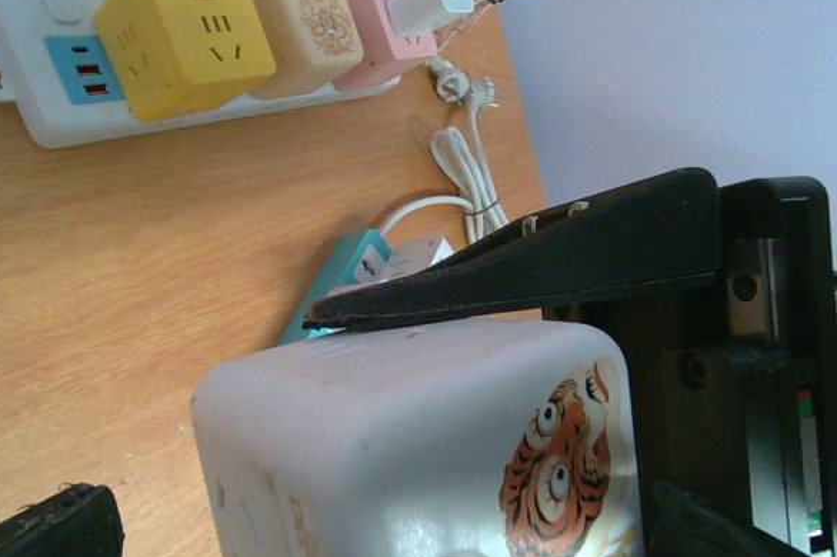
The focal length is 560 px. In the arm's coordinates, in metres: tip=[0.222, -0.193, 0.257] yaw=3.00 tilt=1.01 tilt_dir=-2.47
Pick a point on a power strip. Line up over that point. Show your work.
Power strip: at (54, 116)
Spot straight below the gripper: (379, 518)
Error right in the picture ≈ -0.002 m
Error up in the picture ≈ 0.166 m
Picture right, in the arm's axes = (cos(yaw), sin(yaw)) = (cos(3.00), sin(3.00)) = (-0.990, 0.141)
Picture up, in the arm's axes = (-sin(yaw), cos(yaw)) = (-0.141, -0.990)
Move = error right × picture right + error up × picture up = -0.002 × (-0.990, 0.141) + 0.166 × (-0.141, -0.990) = (-0.021, -0.165) m
New position = tip + move = (0.222, -0.193) + (-0.021, -0.165) = (0.201, -0.358) m
Length of the move = √((-0.021)² + (-0.165)²) = 0.166 m
Lined up to begin with (within 0.02 m)? 0.166 ≥ 0.02, so no
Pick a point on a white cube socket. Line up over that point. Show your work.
White cube socket: at (423, 510)
Spot straight below the gripper: (379, 518)
Error right in the picture ≈ -0.019 m (measured parallel to the ground, though from here the point appears right of the landing spot)
Error up in the picture ≈ 0.005 m
Picture right, in the arm's axes = (cos(yaw), sin(yaw)) = (cos(3.00), sin(3.00)) = (-0.990, 0.141)
Picture up, in the arm's axes = (-sin(yaw), cos(yaw)) = (-0.141, -0.990)
Move = error right × picture right + error up × picture up = -0.019 × (-0.990, 0.141) + 0.005 × (-0.141, -0.990) = (0.018, -0.008) m
New position = tip + move = (0.222, -0.193) + (0.018, -0.008) = (0.240, -0.201) m
Length of the move = √(0.018² + (-0.008)²) = 0.01970 m
Lined up to begin with (within 0.02 m)? 0.01970 < 0.02, so yes
